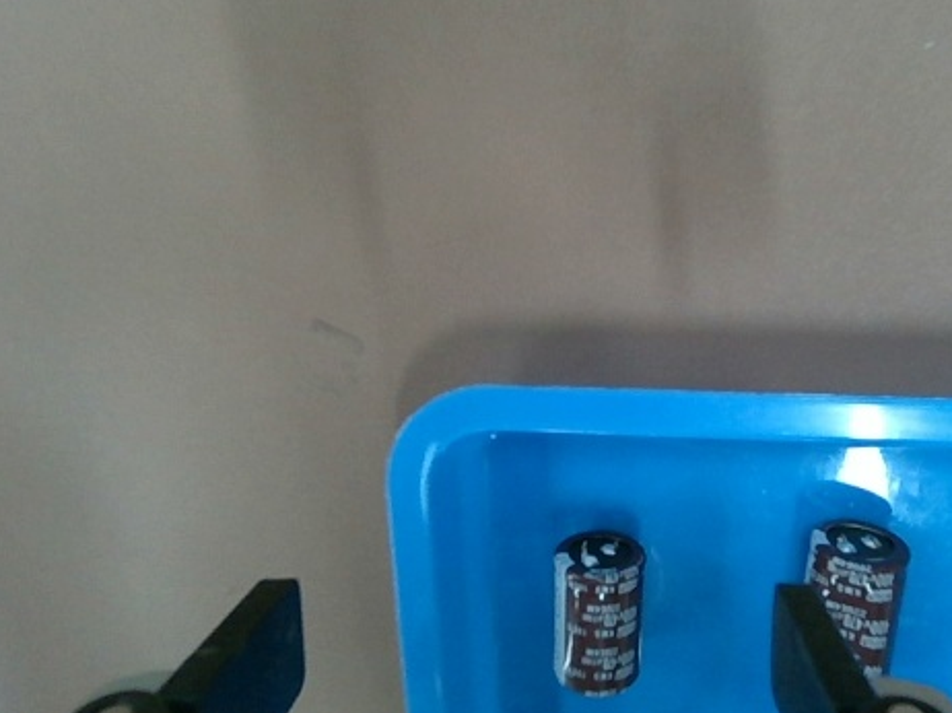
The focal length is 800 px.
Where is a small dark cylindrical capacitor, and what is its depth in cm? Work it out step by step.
Pixel: (596, 563)
Opposite edges: (599, 532), (599, 695)
Apparent size = 695 - 532 = 163 px
Real size ≈ 5.2 cm
Distance = focal length · real size / apparent size = 800 · 5.2 / 163 = 25.5 cm
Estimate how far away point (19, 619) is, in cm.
33.4
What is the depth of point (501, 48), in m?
0.247
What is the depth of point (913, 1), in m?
0.226
